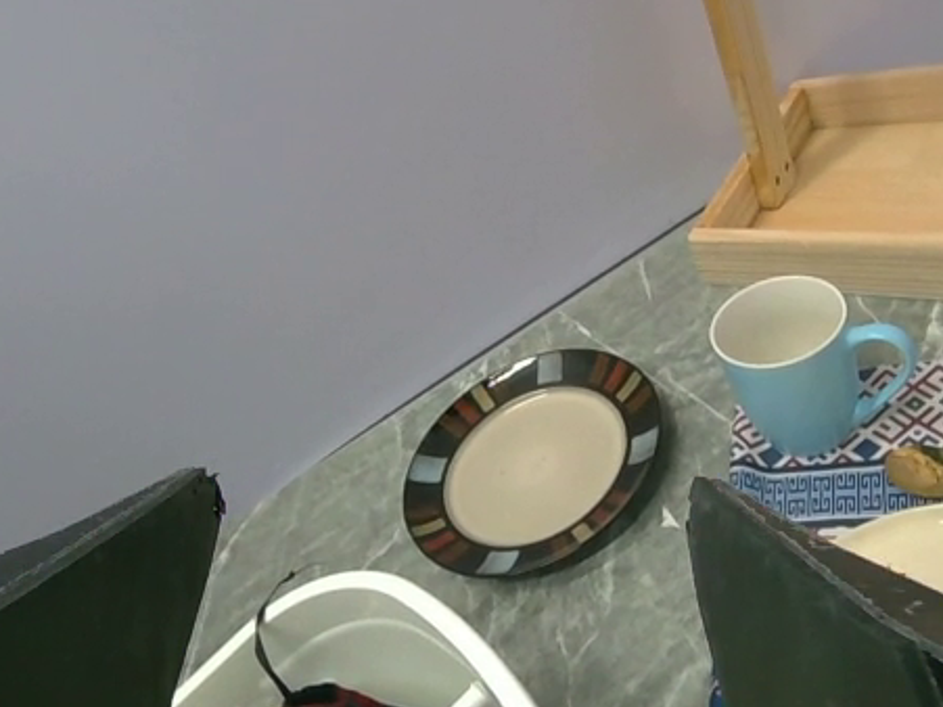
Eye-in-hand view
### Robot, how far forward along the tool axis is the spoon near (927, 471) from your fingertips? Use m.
0.19 m.

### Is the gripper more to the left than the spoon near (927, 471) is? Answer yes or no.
Yes.

